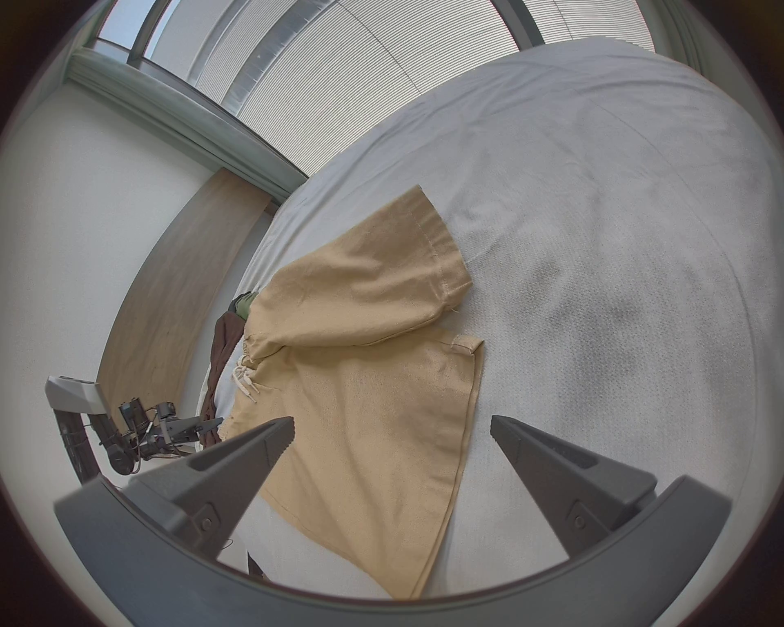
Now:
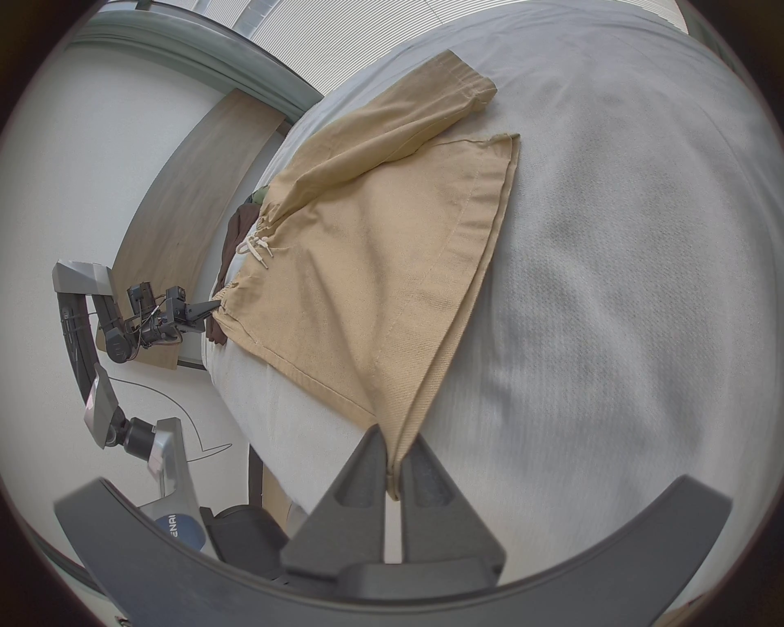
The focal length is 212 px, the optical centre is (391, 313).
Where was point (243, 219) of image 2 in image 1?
[228, 330]
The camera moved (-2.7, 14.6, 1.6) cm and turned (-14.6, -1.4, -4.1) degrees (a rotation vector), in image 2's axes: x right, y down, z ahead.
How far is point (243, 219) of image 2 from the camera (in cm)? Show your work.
Match in image 1: (228, 330)
Lens distortion: too large to triangulate
Estimated depth ≈ 48.6 cm
